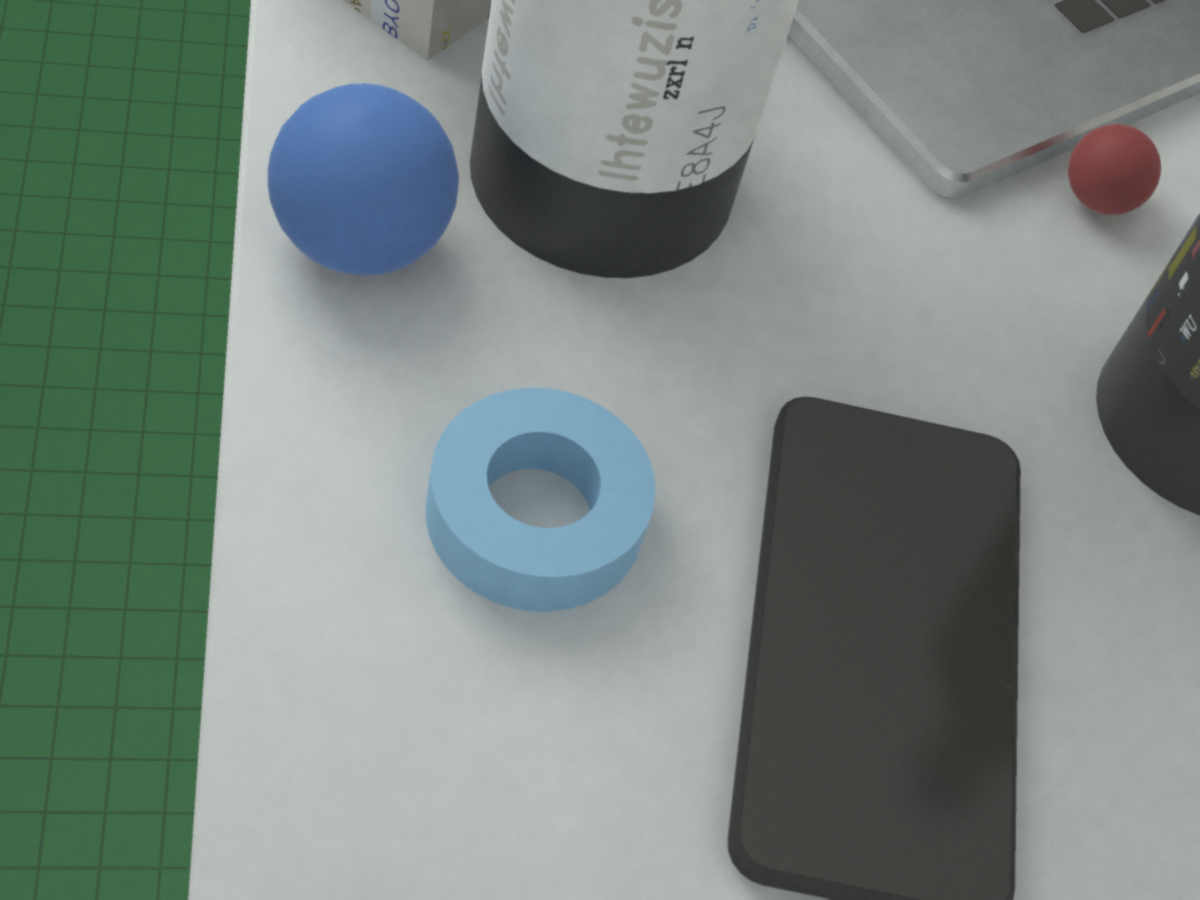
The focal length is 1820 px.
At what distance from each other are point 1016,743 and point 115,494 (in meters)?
1.087

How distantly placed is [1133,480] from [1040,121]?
14.1 centimetres

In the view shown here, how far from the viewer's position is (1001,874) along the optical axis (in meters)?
0.470

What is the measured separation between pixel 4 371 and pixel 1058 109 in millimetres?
1091

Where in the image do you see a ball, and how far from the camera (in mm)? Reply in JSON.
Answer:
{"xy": [363, 179], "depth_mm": 515}

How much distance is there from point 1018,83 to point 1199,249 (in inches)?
5.77

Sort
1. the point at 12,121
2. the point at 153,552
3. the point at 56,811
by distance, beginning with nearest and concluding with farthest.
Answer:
1. the point at 56,811
2. the point at 153,552
3. the point at 12,121

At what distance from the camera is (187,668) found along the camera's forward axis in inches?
54.37

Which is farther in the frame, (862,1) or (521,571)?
(862,1)

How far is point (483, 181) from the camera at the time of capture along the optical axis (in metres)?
0.575

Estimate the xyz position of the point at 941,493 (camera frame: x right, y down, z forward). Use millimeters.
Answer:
(101, 13, 536)

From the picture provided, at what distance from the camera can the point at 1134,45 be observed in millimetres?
660

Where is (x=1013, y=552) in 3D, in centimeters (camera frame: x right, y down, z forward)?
(12.0, 3.0, 52.8)

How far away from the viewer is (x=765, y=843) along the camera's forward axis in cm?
46.4

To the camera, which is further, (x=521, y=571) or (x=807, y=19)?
(x=807, y=19)

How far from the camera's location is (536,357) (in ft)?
1.810

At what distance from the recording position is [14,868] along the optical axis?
4.181ft

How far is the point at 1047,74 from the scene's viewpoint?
0.644 m
